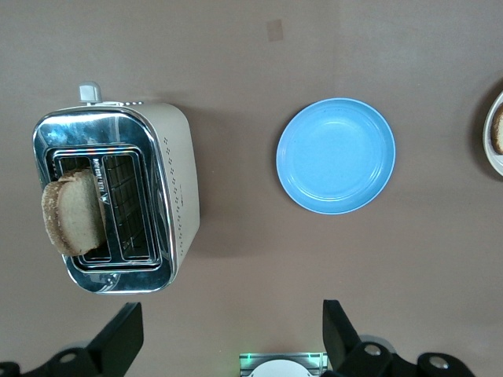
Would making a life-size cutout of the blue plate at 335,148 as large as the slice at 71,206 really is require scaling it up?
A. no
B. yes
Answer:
A
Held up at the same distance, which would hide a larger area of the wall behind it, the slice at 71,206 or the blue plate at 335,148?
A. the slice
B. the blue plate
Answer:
B
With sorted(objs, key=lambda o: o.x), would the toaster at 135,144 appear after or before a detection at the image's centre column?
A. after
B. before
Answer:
B
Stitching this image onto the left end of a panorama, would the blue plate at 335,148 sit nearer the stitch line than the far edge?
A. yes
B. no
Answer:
A
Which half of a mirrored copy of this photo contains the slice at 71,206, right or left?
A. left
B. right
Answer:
B
